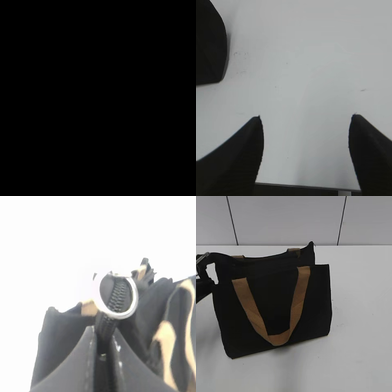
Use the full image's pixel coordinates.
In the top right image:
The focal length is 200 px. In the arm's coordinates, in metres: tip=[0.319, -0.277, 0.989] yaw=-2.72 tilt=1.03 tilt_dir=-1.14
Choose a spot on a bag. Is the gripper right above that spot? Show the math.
Bag: at (198, 41)
Going straight down, the gripper lands at: (307, 189)
Error right in the picture: about -0.174 m
Error up in the picture: about 0.208 m
Picture right, in the arm's axes = (cos(yaw), sin(yaw)) = (cos(-2.72), sin(-2.72)) = (-0.912, -0.409)
Picture up, in the arm's axes = (-sin(yaw), cos(yaw)) = (0.409, -0.912)
Move = error right * picture right + error up * picture up = -0.174 * (-0.912, -0.409) + 0.208 * (0.409, -0.912) = (0.244, -0.119) m
New position = tip + move = (0.319, -0.277) + (0.244, -0.119) = (0.563, -0.396) m
Length of the move = sqrt(0.244^2 + (-0.119)^2) = 0.271 m
Lined up (within 0.02 m)? 0.271 >= 0.02, so no
